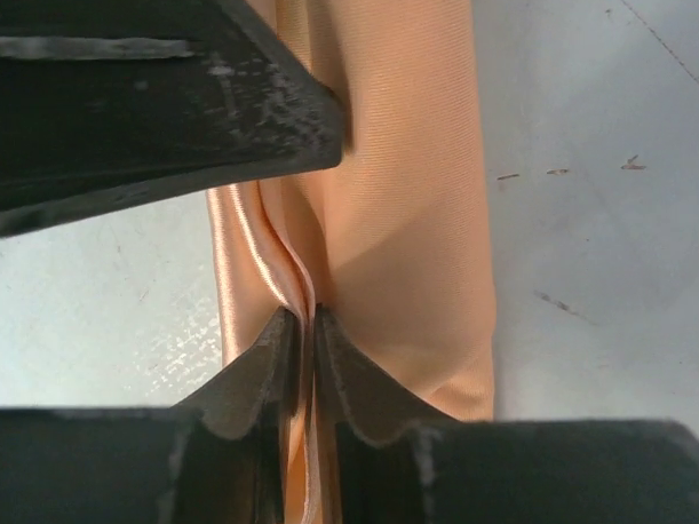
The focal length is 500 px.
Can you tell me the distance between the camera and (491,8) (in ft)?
0.381

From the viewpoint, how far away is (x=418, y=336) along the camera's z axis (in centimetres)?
13.6

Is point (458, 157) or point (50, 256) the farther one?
point (50, 256)

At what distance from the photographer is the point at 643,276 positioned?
0.408ft

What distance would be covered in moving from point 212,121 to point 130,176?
18mm

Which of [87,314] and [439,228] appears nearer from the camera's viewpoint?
[439,228]

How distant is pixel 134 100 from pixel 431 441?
7.2 cm

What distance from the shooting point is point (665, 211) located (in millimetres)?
118

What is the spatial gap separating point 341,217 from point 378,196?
13 millimetres

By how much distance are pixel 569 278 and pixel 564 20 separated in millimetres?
61

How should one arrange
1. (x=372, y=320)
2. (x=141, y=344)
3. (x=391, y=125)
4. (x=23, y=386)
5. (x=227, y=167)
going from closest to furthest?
(x=227, y=167)
(x=391, y=125)
(x=372, y=320)
(x=141, y=344)
(x=23, y=386)

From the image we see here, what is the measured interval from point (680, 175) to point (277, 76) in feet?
0.300

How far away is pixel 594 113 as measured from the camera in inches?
4.59

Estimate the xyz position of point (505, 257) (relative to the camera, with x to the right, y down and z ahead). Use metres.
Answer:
(0.041, -0.001, 0.133)

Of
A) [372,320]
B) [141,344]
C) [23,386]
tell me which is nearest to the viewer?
[372,320]

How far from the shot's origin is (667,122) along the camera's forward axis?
0.370 ft

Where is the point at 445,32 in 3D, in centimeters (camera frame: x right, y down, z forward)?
(2.2, -5.2, 11.4)

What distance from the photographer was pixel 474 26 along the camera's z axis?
0.118m

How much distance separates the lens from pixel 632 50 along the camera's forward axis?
0.362 feet

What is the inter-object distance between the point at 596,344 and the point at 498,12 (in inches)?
3.40

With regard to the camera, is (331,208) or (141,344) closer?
(331,208)

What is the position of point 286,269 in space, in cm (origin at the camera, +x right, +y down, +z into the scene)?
(-1.8, 0.2, 14.0)

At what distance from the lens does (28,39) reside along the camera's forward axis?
6.6 cm
